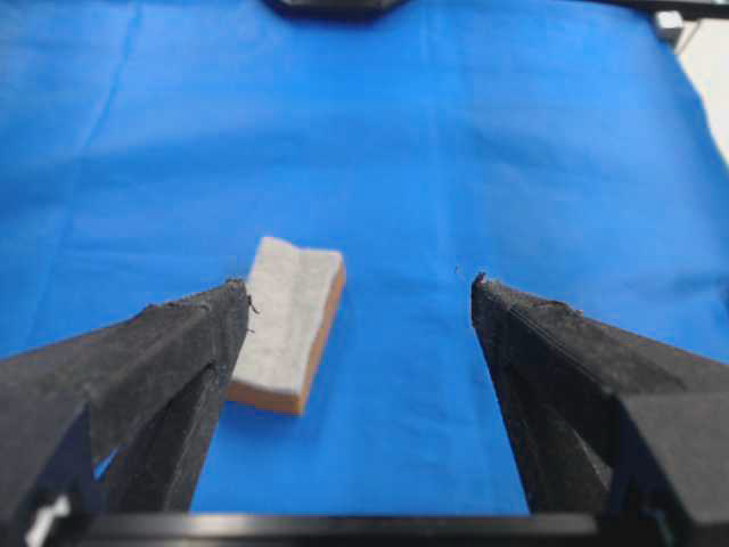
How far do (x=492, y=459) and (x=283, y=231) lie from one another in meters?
0.211

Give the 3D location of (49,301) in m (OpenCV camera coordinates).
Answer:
(-0.193, 0.021, 0.461)

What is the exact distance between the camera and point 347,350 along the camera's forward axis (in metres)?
0.450

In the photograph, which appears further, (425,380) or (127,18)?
(127,18)

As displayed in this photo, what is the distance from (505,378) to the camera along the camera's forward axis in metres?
0.143

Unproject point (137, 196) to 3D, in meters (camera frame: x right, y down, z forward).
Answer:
(-0.155, -0.052, 0.524)

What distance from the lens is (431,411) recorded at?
0.425 m

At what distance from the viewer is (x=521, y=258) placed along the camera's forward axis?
503 millimetres

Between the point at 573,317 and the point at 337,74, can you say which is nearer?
the point at 573,317

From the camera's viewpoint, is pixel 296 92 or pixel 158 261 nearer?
pixel 158 261

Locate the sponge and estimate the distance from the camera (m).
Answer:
(285,323), 0.422 m

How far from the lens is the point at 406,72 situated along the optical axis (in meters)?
0.637

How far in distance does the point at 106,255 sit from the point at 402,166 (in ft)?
0.745

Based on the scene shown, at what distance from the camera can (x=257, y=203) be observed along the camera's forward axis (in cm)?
52.6

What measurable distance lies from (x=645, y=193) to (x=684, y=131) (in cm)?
9.4

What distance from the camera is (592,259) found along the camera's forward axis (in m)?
0.506

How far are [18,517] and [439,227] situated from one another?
1.470ft

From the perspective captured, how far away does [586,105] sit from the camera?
62.0 centimetres
